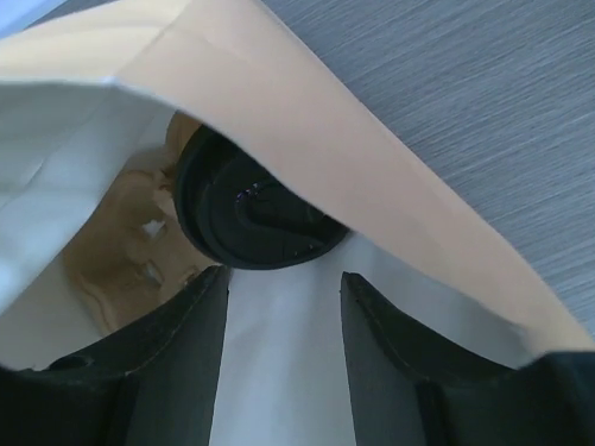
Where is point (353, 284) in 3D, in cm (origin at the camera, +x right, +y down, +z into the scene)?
(1.5, 1.7, 12.8)

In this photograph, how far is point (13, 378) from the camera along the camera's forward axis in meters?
0.04

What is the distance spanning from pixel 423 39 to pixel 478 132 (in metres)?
0.08

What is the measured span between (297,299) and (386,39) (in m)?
0.20

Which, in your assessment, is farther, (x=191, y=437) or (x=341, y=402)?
(x=341, y=402)

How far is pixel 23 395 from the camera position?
0.04m

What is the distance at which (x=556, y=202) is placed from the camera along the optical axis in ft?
0.94

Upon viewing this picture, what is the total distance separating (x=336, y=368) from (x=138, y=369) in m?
0.26

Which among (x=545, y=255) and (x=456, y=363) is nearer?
(x=456, y=363)

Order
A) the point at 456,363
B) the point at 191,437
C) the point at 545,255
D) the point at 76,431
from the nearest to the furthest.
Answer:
the point at 76,431
the point at 456,363
the point at 191,437
the point at 545,255

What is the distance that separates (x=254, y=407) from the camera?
320 millimetres

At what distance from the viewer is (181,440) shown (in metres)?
0.09

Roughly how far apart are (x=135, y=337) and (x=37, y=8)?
514mm

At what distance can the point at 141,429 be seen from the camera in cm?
6.5

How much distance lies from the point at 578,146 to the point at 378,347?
10.37 inches

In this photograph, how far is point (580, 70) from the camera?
29.5 cm

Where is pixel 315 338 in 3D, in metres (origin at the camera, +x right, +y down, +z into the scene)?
(0.012, 0.079, 0.319)

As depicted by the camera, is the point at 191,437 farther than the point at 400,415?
Yes

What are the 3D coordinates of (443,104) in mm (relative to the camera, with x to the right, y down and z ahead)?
(100, -81, 320)

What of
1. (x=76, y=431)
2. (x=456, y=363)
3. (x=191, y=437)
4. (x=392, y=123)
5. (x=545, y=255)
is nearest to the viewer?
(x=76, y=431)

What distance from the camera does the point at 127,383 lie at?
2.43 inches

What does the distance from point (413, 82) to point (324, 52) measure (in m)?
0.07

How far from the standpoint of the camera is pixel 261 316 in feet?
1.09
